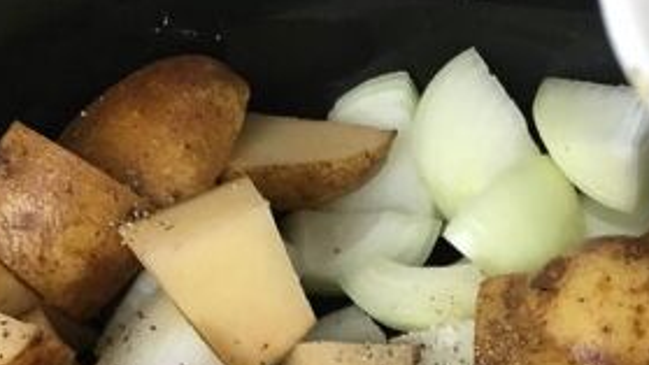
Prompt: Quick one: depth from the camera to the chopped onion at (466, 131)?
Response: Around 20.7 inches

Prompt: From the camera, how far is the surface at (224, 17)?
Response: Around 20.8 inches

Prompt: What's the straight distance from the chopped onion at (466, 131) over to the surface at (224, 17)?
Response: Around 1.9 inches

